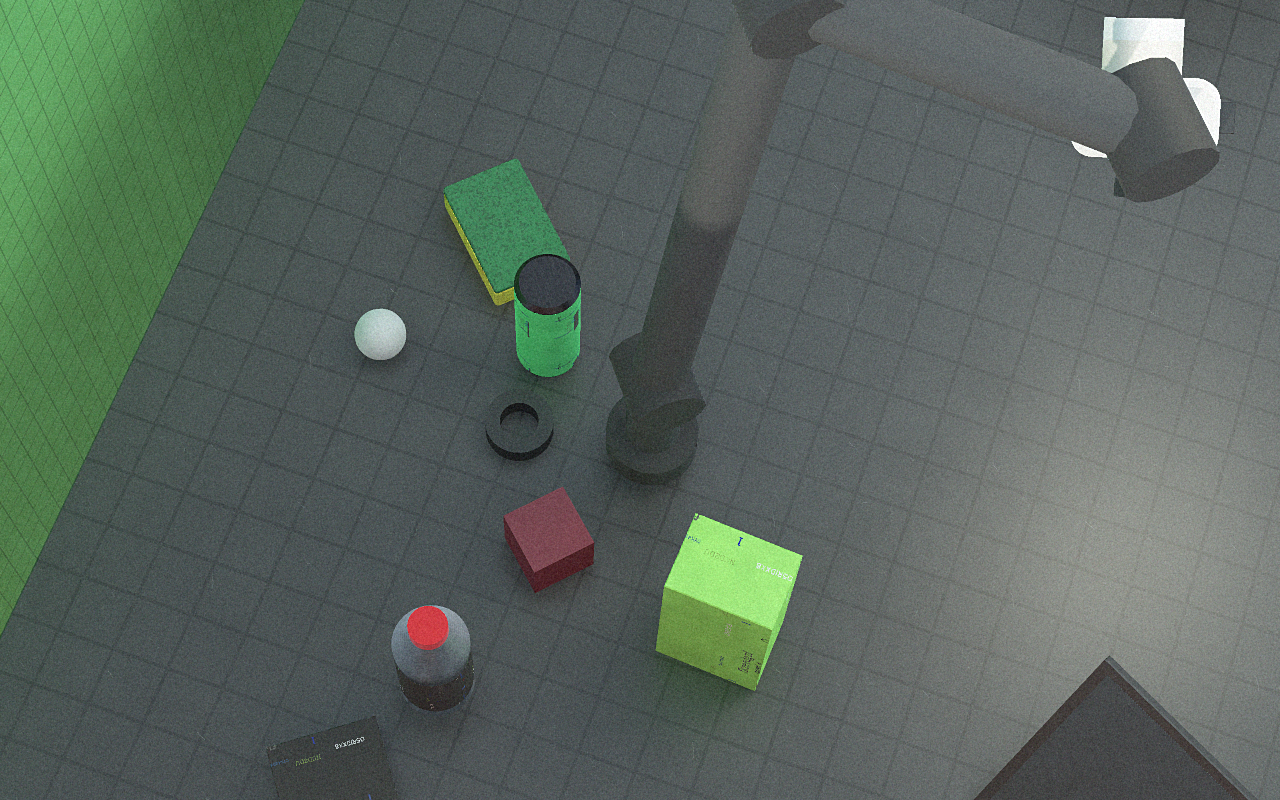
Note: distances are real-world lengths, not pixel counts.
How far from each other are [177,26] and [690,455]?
0.827 metres

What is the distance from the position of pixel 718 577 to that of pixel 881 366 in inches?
13.06

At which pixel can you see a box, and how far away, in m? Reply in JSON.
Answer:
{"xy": [725, 601], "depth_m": 1.703}

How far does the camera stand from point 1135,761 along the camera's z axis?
1.709 meters

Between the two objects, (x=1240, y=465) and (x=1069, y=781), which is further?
(x=1240, y=465)

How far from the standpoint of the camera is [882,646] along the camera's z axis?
6.133ft

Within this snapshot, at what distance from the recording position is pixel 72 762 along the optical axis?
5.948ft

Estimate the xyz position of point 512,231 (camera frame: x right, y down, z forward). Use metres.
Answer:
(-0.108, -0.142, 1.966)

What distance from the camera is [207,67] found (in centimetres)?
251.4

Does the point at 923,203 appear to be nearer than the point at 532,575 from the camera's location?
No

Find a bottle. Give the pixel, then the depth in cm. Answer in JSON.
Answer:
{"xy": [433, 660], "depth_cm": 172.8}

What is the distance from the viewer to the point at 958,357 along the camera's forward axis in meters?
1.968

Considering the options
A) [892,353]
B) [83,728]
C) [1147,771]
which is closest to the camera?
[1147,771]

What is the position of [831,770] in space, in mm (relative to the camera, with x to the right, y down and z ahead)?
(150, 291, 1829)

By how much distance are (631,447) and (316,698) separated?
32.1 centimetres

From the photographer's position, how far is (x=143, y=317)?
8.464ft

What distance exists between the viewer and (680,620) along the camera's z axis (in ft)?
5.789

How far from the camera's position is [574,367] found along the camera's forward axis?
1.954 metres

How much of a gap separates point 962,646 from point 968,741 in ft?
0.255
